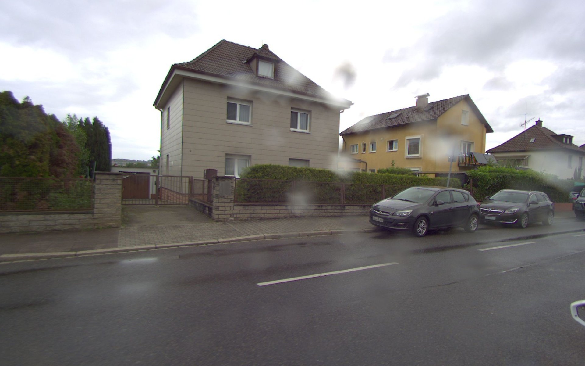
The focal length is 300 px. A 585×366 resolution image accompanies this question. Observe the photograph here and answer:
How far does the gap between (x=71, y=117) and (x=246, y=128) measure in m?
19.9

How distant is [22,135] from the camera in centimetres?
732

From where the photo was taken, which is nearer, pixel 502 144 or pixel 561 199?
pixel 561 199

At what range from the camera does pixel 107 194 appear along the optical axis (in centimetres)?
811

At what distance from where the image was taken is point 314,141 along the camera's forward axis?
18.5 m

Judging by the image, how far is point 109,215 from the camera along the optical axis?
813cm

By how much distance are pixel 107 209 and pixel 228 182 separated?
342 centimetres

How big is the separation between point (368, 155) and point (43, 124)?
93.8ft

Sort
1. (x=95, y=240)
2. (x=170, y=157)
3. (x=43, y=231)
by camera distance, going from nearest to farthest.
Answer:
1. (x=95, y=240)
2. (x=43, y=231)
3. (x=170, y=157)

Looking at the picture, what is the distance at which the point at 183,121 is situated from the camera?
47.9ft

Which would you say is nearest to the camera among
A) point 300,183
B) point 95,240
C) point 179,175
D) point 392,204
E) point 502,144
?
point 95,240

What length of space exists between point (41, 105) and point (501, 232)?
1428 cm

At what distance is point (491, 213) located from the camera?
1231cm

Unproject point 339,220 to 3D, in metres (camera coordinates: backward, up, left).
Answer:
(-11.01, -1.24, -1.64)

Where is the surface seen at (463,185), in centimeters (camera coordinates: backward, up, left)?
(-1753, -3, -985)

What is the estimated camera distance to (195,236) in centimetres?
757

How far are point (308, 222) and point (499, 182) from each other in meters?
14.4

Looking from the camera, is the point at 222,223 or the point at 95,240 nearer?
the point at 95,240

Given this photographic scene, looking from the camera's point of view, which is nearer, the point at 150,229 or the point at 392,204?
the point at 150,229

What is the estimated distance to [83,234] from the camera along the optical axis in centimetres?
739

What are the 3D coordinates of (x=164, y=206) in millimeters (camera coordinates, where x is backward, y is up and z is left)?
(-12241, -851, 5328)

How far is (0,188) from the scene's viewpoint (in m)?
7.17

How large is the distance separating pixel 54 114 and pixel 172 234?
5946 mm
